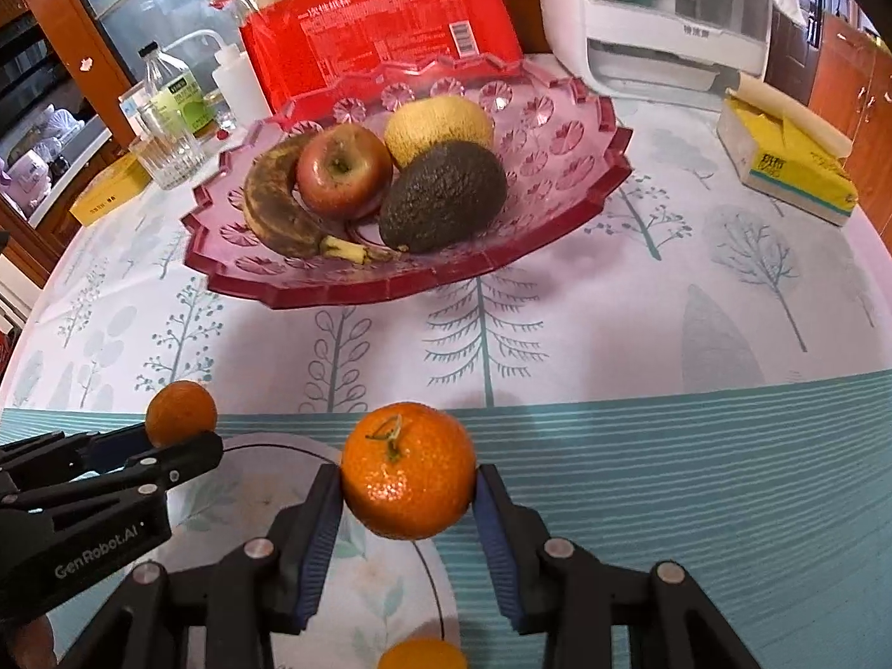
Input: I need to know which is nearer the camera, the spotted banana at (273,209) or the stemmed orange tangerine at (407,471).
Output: the stemmed orange tangerine
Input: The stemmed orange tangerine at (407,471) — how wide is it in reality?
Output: roughly 4.0 centimeters
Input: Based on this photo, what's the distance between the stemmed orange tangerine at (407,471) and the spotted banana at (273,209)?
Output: roughly 17.5 centimeters
